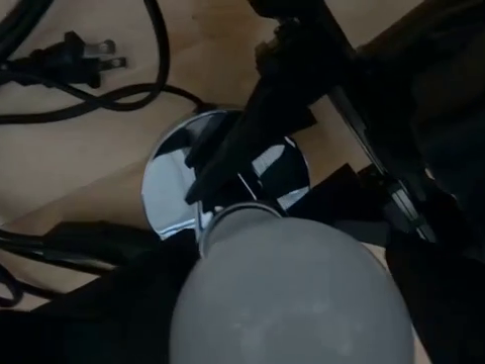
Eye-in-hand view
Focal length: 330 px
- the disc at pixel x=177, y=167 forward distance from tips along the tool axis: 8.0 cm
- distance from fingertips to the bulb at pixel x=287, y=294: 3.9 cm
- the disc at pixel x=177, y=167 offset left or right of the gripper: 5.7 cm to the left
